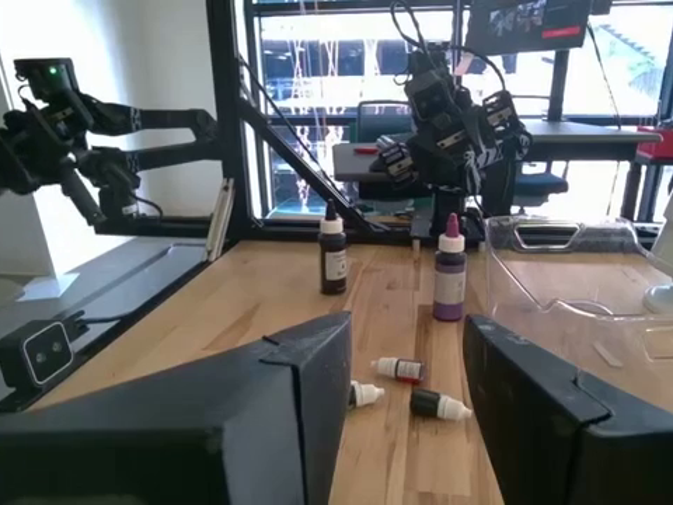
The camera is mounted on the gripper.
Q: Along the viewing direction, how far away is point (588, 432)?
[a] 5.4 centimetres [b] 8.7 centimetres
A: a
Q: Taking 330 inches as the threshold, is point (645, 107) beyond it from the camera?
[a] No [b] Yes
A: a
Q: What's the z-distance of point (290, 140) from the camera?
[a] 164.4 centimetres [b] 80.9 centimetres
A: b
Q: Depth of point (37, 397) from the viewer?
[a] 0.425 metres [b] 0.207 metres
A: a
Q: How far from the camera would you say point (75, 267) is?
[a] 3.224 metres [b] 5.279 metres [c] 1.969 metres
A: a
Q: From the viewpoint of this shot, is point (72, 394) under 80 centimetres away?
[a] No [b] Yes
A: b
